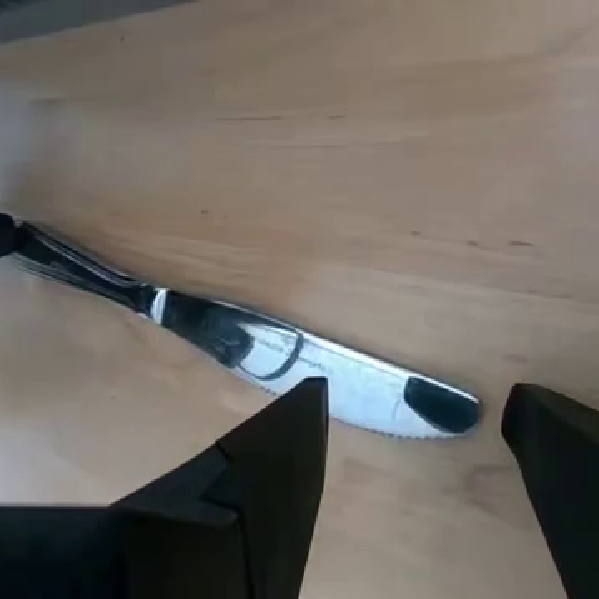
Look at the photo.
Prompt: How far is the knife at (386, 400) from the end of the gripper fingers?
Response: Around 9 mm.

